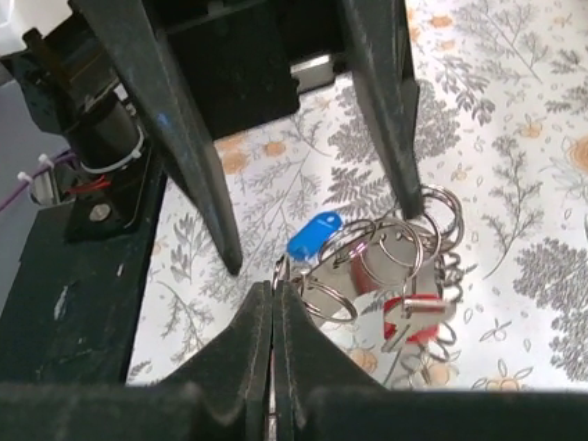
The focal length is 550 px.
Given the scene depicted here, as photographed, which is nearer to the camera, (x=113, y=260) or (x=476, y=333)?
(x=476, y=333)

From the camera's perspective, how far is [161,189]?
48.9cm

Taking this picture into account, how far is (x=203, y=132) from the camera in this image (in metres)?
0.174

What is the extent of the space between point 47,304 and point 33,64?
18.4 cm

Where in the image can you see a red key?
[411, 318]

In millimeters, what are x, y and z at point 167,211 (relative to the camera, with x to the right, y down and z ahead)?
(-107, -8, 456)

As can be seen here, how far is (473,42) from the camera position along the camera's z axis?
505mm

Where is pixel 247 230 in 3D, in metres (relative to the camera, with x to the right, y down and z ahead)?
(-0.036, 0.008, 0.417)

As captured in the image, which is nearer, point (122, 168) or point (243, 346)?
point (243, 346)

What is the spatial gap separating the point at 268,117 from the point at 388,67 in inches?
2.80

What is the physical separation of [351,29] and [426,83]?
33.9 cm

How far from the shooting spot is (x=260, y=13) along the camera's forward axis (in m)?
0.192

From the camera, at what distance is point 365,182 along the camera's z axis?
1.373 ft

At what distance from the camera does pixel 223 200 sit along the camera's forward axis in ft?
0.556

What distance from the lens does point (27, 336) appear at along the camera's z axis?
40.4 centimetres

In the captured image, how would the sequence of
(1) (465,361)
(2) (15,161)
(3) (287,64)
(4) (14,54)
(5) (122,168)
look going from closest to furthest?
1. (3) (287,64)
2. (1) (465,361)
3. (4) (14,54)
4. (5) (122,168)
5. (2) (15,161)

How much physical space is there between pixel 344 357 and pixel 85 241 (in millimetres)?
416

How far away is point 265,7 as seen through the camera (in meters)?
0.192
